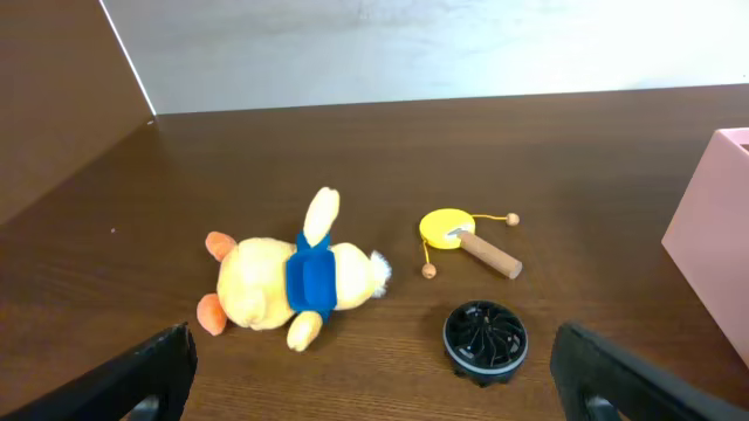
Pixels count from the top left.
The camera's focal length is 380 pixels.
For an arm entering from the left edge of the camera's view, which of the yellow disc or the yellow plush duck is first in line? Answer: the yellow plush duck
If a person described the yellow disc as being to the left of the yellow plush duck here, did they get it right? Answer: no
